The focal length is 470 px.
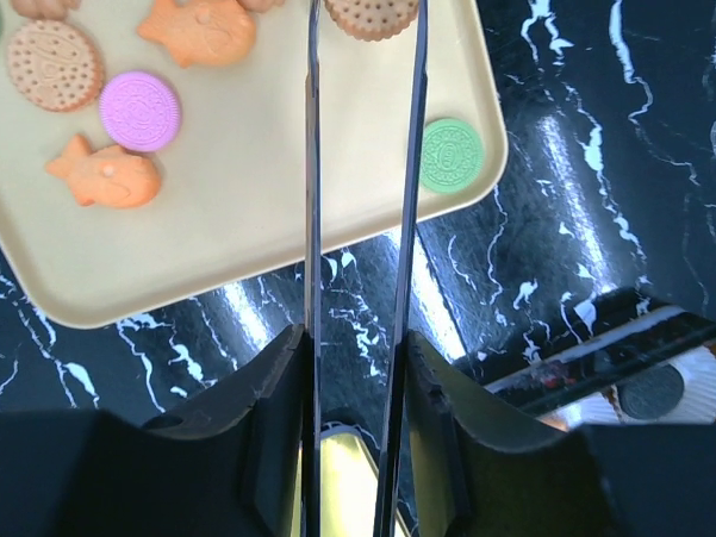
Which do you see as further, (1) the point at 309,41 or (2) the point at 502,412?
(1) the point at 309,41

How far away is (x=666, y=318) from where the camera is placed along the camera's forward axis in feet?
1.028

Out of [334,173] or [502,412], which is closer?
[502,412]

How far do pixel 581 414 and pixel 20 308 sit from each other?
384 mm

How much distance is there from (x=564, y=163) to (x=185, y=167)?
24.0 centimetres

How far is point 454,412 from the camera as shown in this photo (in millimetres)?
80

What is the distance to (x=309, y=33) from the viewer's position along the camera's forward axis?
10.62 inches

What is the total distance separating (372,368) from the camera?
1.057ft

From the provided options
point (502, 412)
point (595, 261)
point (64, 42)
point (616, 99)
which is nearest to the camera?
point (502, 412)

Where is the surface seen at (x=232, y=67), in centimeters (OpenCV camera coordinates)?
(-7.3, -11.8, 27.3)

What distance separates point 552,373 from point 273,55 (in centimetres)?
26.8

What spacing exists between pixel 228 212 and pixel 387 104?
0.389 ft

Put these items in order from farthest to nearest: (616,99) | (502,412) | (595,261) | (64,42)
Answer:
1. (595,261)
2. (616,99)
3. (64,42)
4. (502,412)

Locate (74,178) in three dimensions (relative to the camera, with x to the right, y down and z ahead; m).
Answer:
(-0.163, -0.052, 0.268)

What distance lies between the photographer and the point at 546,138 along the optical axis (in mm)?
296

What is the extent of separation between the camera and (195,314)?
30.6 centimetres

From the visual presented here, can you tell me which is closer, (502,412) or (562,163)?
(502,412)

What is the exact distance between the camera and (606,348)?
0.311 metres

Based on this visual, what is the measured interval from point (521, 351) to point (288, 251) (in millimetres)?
177

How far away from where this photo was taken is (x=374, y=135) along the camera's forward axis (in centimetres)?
28.7

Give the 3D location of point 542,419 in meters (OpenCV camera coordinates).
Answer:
(0.112, 0.091, 0.276)

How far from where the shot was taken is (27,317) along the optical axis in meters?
0.299

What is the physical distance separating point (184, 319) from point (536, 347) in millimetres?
244
